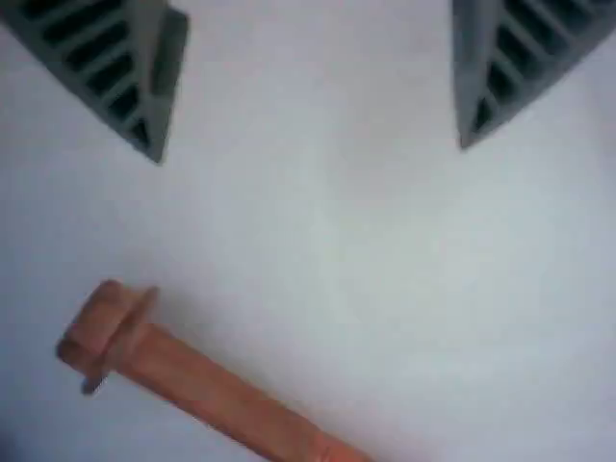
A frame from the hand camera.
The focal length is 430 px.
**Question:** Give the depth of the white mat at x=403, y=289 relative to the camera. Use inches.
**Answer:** about 7.0 inches

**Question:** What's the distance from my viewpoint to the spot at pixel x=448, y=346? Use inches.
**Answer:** about 6.7 inches

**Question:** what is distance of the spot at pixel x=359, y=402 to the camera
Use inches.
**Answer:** about 6.5 inches

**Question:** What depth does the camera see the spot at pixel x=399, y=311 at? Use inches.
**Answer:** about 6.9 inches

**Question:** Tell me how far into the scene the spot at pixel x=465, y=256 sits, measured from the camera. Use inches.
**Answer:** about 7.1 inches

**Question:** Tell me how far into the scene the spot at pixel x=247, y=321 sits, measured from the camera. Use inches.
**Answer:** about 7.0 inches

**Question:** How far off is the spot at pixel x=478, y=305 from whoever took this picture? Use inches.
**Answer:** about 6.9 inches

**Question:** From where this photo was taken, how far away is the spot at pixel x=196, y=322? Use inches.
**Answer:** about 7.0 inches

